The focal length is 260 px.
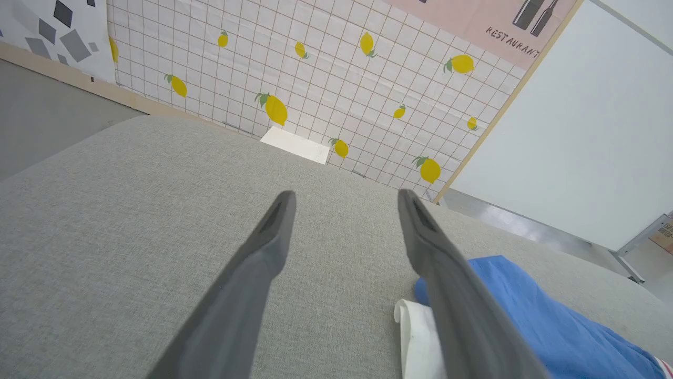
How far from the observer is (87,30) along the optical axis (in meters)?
0.790

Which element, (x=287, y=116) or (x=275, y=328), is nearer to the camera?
(x=275, y=328)

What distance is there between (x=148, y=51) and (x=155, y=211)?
2.792 feet

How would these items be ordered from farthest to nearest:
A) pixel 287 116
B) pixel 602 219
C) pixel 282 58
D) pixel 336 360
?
pixel 602 219 → pixel 287 116 → pixel 282 58 → pixel 336 360

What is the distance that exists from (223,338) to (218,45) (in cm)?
91.9

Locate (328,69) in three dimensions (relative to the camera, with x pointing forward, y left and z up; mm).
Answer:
(789, 19, 340)

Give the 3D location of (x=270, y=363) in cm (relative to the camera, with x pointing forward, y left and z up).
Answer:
(17.4, 4.5, -12.8)

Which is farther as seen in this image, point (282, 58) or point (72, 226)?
point (282, 58)

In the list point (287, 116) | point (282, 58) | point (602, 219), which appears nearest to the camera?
point (282, 58)

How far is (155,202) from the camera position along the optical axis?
25.1 centimetres

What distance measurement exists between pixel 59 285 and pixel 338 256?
221 mm

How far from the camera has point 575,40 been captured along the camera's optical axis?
2.674ft

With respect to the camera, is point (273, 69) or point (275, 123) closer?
point (273, 69)

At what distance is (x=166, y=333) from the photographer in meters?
0.168

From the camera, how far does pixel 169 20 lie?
2.482 feet

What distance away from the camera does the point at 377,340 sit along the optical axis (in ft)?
0.690

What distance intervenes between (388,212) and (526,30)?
71.1 centimetres

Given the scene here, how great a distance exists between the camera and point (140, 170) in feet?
0.923

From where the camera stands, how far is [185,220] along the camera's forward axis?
245mm

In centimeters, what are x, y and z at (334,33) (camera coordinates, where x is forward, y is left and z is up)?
(73.4, 0.3, 42.2)

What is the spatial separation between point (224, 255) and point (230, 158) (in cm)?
15.9

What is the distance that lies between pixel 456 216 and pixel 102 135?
1.785 ft

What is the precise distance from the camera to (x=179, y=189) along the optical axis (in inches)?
10.76
